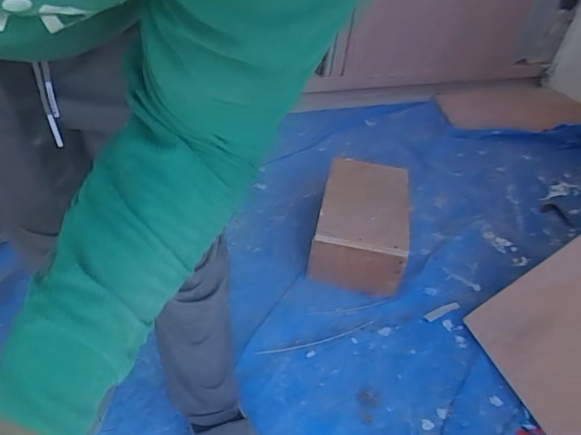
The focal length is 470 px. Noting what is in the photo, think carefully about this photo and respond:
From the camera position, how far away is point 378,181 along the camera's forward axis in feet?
4.659

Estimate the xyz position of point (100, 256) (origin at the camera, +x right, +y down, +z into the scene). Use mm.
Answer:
(-113, 23, 269)

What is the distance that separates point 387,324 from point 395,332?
2.7cm

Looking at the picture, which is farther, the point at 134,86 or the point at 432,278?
the point at 432,278

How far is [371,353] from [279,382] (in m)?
0.245

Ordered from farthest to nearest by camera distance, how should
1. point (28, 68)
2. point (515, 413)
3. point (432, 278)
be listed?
1. point (432, 278)
2. point (515, 413)
3. point (28, 68)

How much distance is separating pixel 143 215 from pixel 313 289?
968 mm

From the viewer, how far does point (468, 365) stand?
109.5 centimetres

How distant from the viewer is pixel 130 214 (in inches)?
11.24

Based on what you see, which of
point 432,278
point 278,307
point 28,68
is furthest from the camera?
point 432,278

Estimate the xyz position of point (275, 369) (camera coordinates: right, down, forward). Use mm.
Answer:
(-35, 342, 1024)

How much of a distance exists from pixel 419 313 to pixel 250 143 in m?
1.024

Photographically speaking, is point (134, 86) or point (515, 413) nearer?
point (134, 86)

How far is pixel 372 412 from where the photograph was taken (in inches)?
38.93

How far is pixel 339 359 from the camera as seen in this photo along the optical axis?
1083mm

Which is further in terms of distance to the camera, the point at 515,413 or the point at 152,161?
the point at 515,413

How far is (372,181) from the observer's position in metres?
1.426

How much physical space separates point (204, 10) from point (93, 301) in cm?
16.1

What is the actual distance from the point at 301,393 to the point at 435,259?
62.1 cm

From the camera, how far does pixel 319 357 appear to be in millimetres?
1064

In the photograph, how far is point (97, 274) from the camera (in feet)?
0.861

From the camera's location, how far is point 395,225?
124.2cm

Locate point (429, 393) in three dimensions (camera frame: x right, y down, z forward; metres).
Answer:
(0.306, 0.389, 1.030)
